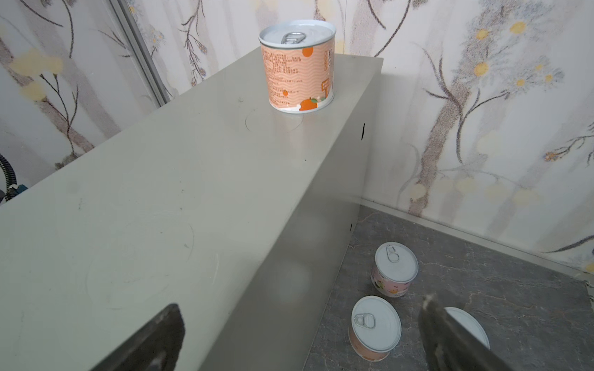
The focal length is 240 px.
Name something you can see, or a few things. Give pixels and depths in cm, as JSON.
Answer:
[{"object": "pale orange can", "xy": [375, 328], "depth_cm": 37.0}, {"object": "pink can", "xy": [394, 267], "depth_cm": 43.2}]

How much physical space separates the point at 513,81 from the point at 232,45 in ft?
1.821

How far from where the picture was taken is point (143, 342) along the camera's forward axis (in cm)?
7.5

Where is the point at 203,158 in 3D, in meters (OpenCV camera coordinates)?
(-0.082, -0.023, 0.211)

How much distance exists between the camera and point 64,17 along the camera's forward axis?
0.554 m

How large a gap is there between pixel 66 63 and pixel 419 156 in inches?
33.47

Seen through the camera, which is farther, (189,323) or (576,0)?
(576,0)

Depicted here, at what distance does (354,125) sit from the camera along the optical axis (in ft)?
0.884

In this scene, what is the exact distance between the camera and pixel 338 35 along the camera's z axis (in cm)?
44.6

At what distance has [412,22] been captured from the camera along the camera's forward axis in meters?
0.382

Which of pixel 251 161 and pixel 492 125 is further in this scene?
pixel 492 125

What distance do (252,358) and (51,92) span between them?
75.8 cm

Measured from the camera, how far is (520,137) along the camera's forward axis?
0.405 meters

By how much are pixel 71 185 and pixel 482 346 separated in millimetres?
276

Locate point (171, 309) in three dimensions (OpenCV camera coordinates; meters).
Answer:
(-0.047, 0.043, 0.090)

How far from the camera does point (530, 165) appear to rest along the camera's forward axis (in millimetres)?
423

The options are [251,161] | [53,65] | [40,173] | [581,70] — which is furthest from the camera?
[40,173]

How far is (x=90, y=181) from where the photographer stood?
20.0cm
